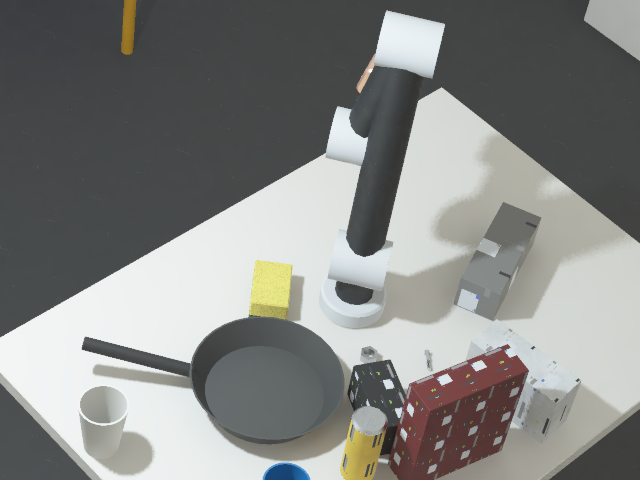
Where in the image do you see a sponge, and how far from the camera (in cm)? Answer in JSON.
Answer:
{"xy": [270, 289], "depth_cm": 280.8}

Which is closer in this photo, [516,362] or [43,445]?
[516,362]

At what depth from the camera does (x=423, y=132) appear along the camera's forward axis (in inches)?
124.56

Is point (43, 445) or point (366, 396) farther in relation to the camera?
point (43, 445)

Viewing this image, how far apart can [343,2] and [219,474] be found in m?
2.027

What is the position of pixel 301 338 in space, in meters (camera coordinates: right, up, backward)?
(-0.029, -0.156, -2.758)

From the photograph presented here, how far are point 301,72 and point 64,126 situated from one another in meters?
0.599

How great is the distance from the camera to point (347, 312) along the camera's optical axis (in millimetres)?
2801

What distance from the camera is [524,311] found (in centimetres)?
289.9

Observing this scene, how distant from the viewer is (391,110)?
260.9 centimetres

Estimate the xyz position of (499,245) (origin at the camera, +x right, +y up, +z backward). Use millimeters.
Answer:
(299, -9, -2900)

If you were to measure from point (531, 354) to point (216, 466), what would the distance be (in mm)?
517

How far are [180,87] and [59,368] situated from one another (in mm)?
1504

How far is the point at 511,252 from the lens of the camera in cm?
289.3

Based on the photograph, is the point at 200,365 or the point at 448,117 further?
the point at 448,117

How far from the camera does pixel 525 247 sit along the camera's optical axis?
9.530 ft

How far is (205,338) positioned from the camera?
271.4cm

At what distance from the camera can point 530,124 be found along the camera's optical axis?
13.644 feet
